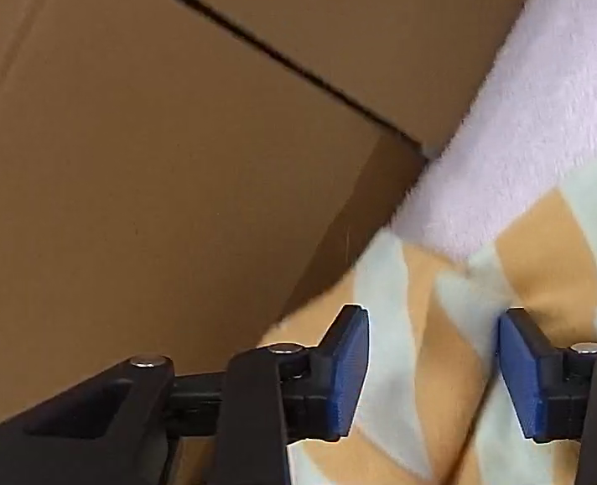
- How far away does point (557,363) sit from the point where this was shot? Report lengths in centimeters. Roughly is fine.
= 9
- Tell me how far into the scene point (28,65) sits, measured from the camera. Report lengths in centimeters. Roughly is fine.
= 17
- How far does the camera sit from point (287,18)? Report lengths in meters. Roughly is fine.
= 0.19
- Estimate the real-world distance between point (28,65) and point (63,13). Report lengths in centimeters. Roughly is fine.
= 2
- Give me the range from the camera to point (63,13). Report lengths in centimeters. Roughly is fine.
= 17
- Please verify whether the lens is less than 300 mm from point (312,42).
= yes
